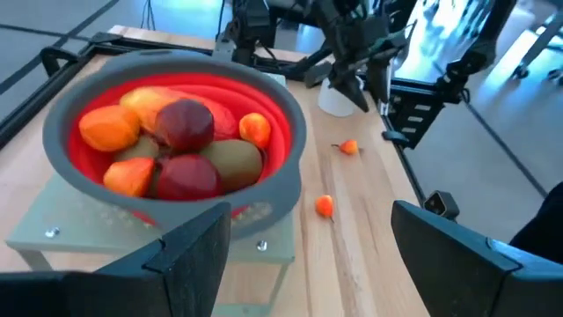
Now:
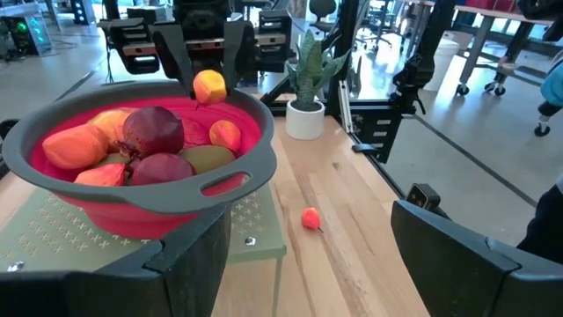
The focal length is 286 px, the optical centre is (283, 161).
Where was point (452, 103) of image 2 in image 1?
[505, 86]
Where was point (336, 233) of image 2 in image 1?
[346, 225]
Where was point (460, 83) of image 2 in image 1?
[521, 64]
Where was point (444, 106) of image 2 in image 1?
[495, 89]
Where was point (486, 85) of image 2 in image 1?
[550, 71]
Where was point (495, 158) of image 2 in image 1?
[533, 154]
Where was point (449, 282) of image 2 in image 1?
on the gripper
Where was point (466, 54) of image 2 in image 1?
[540, 30]
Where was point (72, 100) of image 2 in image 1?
[108, 72]
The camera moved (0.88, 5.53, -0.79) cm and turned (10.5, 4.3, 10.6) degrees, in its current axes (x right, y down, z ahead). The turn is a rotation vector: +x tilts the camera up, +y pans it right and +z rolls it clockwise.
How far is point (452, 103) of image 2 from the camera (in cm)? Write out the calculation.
In image 1: (505, 86)
Lens distortion: small
Corrected for the turn = (505, 86) rotated by (-10.5, -4.3, -10.6) degrees = (453, 108)
Parallax in y = 108 - 103 = 5 px, too small to triangulate
Estimated depth: about 360.5 cm
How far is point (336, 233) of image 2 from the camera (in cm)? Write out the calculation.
In image 1: (346, 225)
Lens distortion: small
Corrected for the turn = (346, 225) rotated by (-10.5, -4.3, -10.6) degrees = (343, 270)
Parallax in y = 270 - 233 = 37 px
Pixels from centre = 270 - 161 = 109 px
Depth = (focal length * move down - pixels from centre * move ahead) / parallax = (286 * 5.53 - 109 * (-0.79)) / 37 = (1581.58 - (-86.11)) / 37 = 1667.69 / 37 = 45.1 cm
